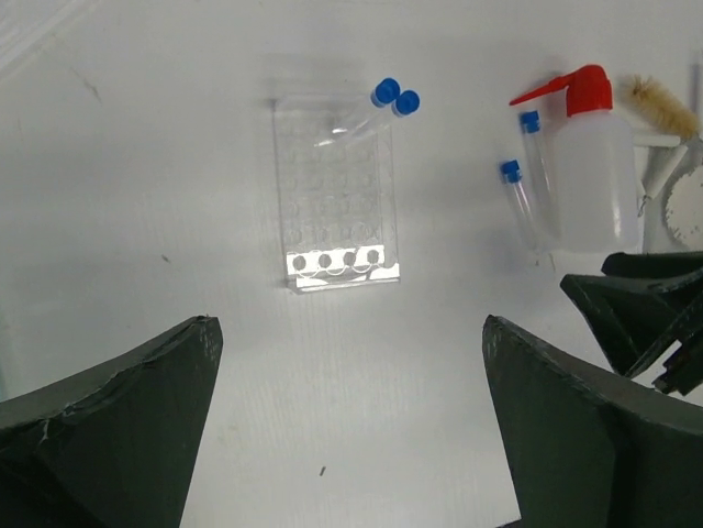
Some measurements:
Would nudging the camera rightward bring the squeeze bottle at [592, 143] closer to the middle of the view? yes
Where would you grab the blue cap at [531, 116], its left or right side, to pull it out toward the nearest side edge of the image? right
